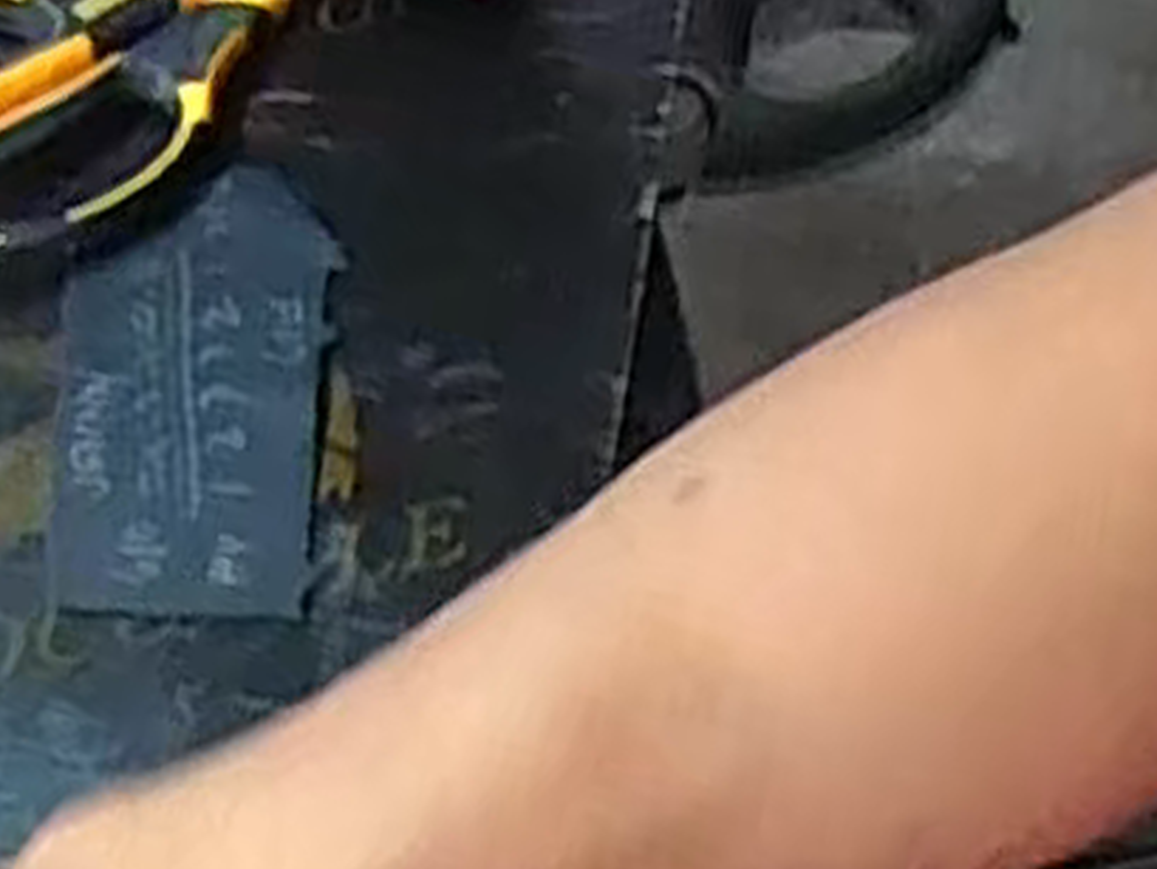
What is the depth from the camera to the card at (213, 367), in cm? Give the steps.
Opposite edges: (230, 167), (187, 619)
True span parallel to the image plane ~ 8.9 cm
Span in pixels = sqrt((230 - 187)**2 + (619 - 167)**2) = 454 px
Focal length ~ 2170 px
Depth = focal length * true span / span in pixels = 2170 * 8.9 / 454 = 42.5 cm
